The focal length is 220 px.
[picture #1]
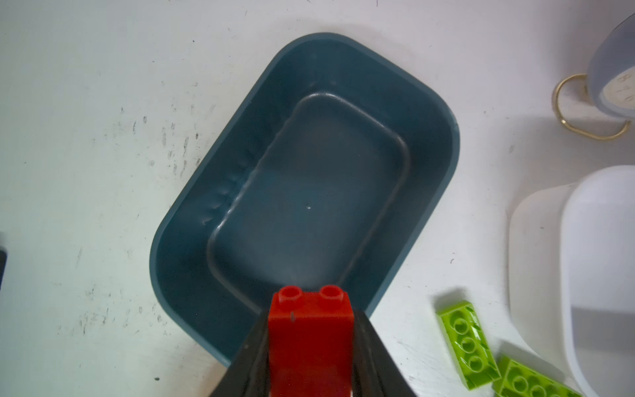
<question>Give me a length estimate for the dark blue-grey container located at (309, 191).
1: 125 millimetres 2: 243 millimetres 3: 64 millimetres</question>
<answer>2</answer>
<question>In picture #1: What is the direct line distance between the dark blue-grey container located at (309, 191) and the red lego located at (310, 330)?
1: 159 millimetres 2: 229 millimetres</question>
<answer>1</answer>
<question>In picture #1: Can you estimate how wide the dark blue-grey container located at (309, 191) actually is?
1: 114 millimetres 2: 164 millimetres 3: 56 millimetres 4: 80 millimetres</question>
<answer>2</answer>
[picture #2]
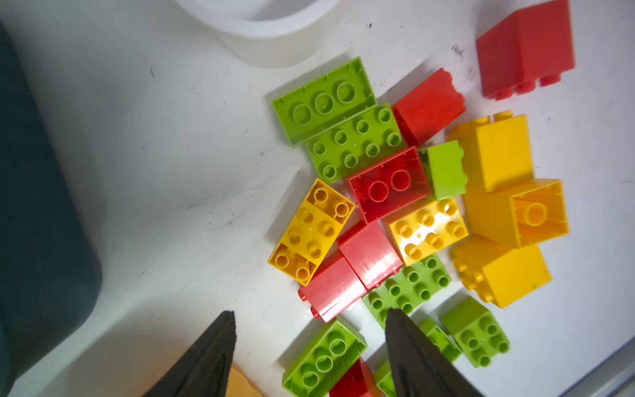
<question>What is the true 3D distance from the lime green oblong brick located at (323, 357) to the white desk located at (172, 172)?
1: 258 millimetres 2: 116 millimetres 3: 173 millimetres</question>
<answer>3</answer>
